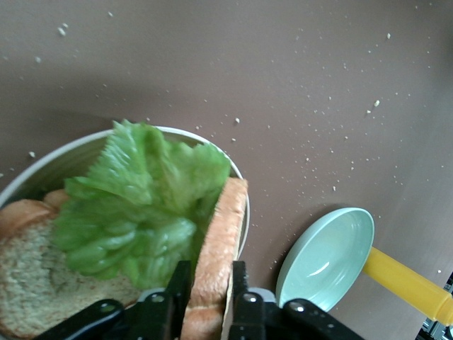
wrist-cam vertical offset from the gripper's centerline to the lettuce leaf:
0.03 m up
TCP lateral offset to the lettuce leaf:
0.05 m to the left
camera-to-lettuce leaf distance:
0.17 m
